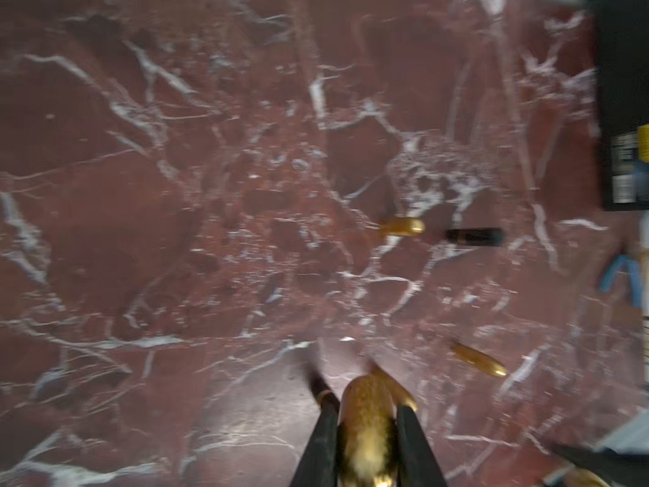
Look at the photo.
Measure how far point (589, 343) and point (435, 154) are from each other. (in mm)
433
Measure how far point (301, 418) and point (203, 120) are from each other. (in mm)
293
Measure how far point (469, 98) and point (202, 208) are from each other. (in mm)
354
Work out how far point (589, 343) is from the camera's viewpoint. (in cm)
48.2
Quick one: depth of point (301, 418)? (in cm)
33.3
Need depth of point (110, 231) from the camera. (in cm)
28.2
